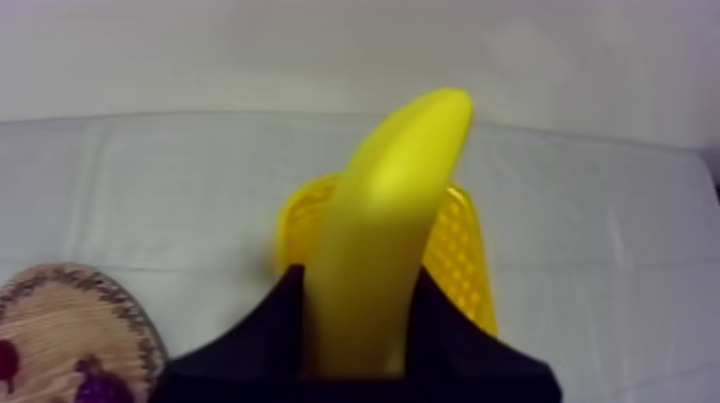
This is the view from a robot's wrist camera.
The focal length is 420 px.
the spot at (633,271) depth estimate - 0.495 meters.
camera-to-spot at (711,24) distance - 0.382 meters.
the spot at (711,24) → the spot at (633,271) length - 0.365 meters.
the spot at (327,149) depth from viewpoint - 0.494 meters.
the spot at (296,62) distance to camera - 0.448 meters.
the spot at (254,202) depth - 0.456 meters.
